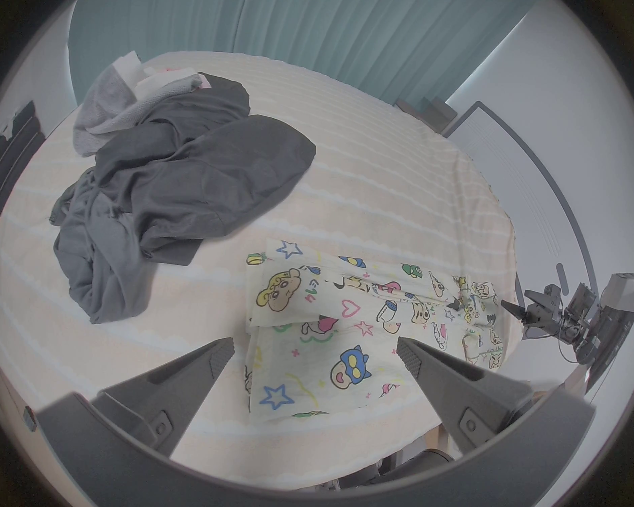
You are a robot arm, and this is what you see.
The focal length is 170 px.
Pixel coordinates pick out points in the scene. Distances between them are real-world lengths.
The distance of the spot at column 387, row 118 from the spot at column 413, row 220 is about 66.3 cm.
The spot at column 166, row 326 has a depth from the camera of 13.1 cm.
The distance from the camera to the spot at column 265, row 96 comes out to 36.6 cm.
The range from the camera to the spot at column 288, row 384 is 13.2 cm.
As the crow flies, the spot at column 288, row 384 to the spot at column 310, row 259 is 12.9 cm.
